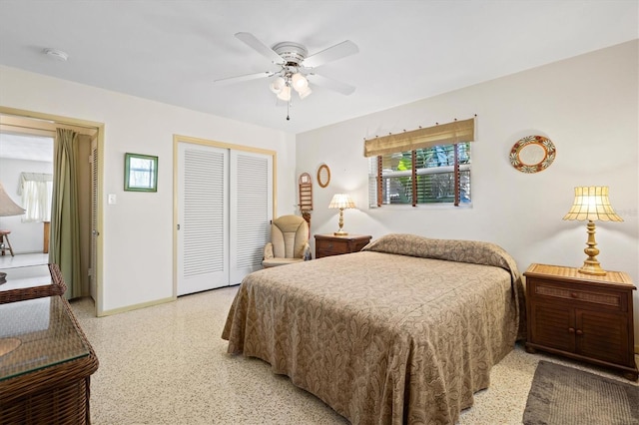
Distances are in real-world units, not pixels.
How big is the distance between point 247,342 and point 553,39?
333 cm

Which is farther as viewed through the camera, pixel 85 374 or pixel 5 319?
pixel 5 319

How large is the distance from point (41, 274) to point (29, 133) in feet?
13.1

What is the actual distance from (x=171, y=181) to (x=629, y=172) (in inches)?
180

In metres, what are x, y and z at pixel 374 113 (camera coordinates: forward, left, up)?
(4.04, -0.74, 1.33)

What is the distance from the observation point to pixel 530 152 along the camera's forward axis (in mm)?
2816

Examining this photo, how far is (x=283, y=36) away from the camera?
2238 millimetres

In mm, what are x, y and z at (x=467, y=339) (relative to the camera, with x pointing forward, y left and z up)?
(1721, -847, -727)

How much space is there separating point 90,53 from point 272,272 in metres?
2.37

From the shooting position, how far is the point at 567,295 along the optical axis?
226 centimetres

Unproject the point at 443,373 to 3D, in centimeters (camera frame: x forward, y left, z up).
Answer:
(150, -62, -80)

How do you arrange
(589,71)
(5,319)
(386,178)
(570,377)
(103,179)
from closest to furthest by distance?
(5,319), (570,377), (589,71), (103,179), (386,178)

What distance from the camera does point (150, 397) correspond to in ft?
6.29

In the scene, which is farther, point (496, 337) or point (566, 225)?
point (566, 225)

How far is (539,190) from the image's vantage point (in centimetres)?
277

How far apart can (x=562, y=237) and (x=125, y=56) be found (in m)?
4.10

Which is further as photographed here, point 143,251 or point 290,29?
point 143,251

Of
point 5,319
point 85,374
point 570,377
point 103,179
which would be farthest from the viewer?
point 103,179

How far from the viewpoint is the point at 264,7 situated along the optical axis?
76.1 inches

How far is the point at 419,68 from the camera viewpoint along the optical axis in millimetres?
2773

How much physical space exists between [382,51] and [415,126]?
1338mm

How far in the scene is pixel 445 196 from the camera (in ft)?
11.3

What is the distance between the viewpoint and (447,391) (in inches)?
61.1
